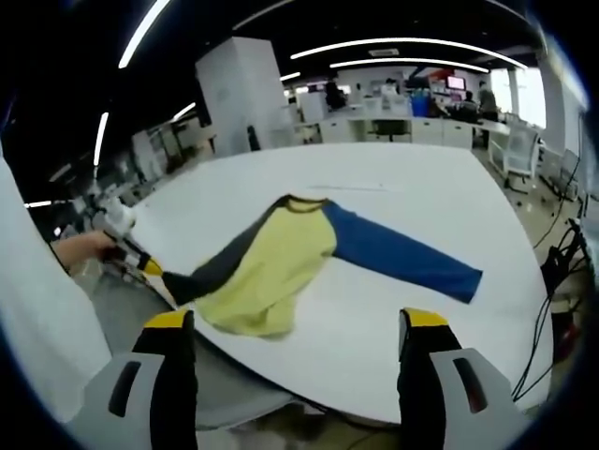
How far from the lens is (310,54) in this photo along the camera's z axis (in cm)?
436.7

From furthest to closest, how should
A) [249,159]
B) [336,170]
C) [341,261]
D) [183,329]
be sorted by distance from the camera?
[249,159]
[336,170]
[341,261]
[183,329]

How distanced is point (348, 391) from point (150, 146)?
6310 millimetres

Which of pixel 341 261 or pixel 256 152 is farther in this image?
pixel 256 152

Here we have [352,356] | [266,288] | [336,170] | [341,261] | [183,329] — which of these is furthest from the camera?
[336,170]

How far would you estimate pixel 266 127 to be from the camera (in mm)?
2813

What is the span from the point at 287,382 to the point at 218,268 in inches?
11.98

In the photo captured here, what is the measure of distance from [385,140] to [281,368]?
348.1 cm

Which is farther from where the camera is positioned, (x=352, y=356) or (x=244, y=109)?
(x=244, y=109)

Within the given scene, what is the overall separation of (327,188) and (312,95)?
2.20 m

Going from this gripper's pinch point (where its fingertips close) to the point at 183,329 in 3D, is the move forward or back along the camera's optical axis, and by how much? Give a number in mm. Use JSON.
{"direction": "back", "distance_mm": 49}

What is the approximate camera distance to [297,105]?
2562mm

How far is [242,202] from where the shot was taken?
735mm

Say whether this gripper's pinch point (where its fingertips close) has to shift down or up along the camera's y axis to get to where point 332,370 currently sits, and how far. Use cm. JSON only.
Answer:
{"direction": "down", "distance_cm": 14.6}

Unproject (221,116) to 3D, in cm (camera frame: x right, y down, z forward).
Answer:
(-128.6, -186.7, 288.4)

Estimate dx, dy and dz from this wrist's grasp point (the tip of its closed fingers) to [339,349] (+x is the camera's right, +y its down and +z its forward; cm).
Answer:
(5.1, 12.5, 11.7)

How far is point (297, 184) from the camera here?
756 mm

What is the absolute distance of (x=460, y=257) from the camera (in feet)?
0.98

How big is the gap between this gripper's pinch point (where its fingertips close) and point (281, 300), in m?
0.22

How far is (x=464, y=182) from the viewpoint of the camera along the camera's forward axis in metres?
0.51

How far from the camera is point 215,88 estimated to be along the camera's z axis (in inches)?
103.00

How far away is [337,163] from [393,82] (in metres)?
5.69

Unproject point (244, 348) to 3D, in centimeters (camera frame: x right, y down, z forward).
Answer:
(-8.4, 20.1, 27.4)

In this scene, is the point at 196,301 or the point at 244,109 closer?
the point at 196,301

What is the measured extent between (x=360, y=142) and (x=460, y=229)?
2669 mm

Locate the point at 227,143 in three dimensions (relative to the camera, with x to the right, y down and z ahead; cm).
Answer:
(-119.7, -142.8, 314.1)

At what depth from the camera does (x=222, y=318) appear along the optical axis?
32.1cm
